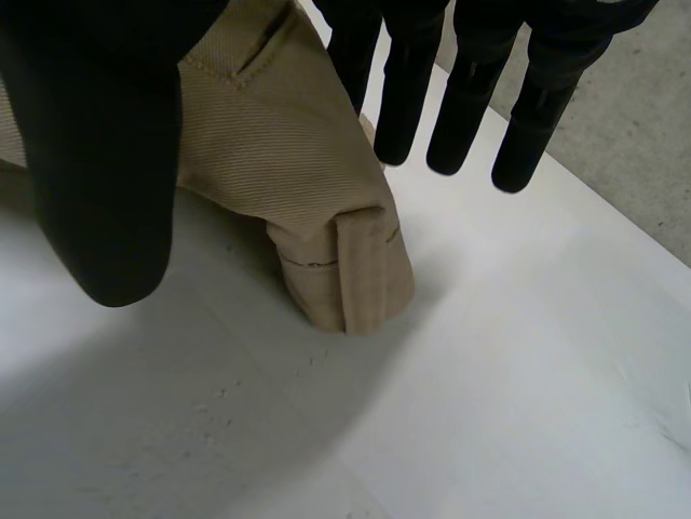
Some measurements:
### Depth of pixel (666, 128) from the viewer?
48.5 cm

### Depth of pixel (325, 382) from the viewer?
14.5 cm

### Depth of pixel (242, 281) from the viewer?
15.6 cm

